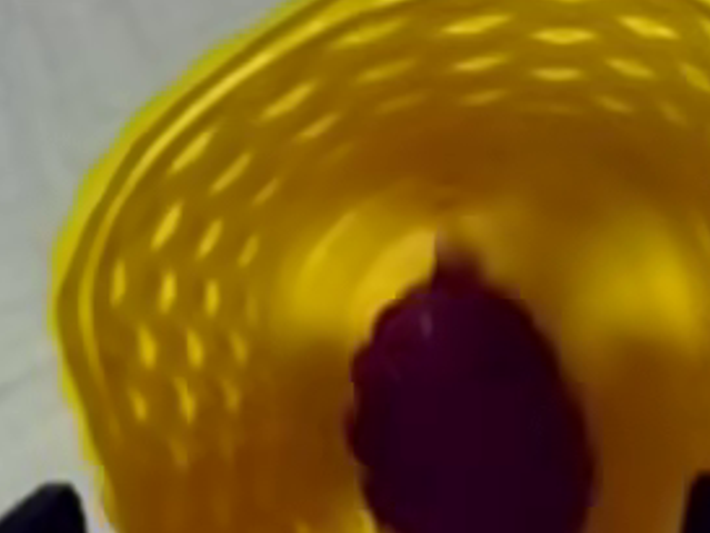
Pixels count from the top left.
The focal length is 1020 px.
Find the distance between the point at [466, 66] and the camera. 10.2 inches.
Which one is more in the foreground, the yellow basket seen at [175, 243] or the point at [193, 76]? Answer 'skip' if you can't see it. The point at [193, 76].
